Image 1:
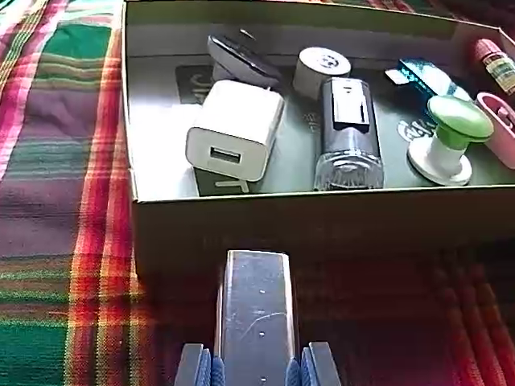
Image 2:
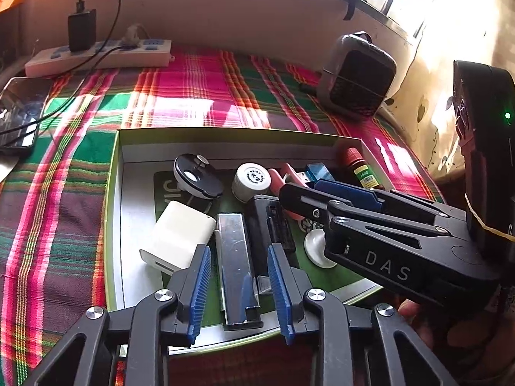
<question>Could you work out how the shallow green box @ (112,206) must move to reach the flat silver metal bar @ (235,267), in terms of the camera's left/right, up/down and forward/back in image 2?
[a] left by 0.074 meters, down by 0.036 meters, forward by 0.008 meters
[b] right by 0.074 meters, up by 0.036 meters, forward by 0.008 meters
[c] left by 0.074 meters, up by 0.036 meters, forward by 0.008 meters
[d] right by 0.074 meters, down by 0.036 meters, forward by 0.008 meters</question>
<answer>[d]</answer>
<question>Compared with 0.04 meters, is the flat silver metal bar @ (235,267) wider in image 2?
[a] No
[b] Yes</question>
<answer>[a]</answer>
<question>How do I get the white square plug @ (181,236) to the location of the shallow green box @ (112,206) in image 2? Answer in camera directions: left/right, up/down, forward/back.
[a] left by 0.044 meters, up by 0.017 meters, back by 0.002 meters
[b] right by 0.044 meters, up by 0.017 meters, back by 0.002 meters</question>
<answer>[a]</answer>
